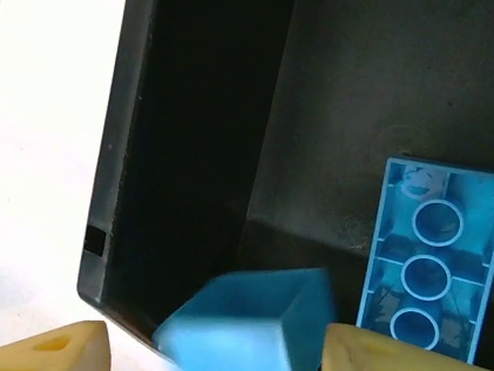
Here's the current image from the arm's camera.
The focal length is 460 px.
**distance from camera to the blue oblong brick at (436, 263)? A rough figure will do. Reply in plain English.**
The depth is 0.13 m.

**Camera view: the blue oblong brick at (436, 263) left or right of the gripper? Reply in plain English.**
Right, as far as I can tell.

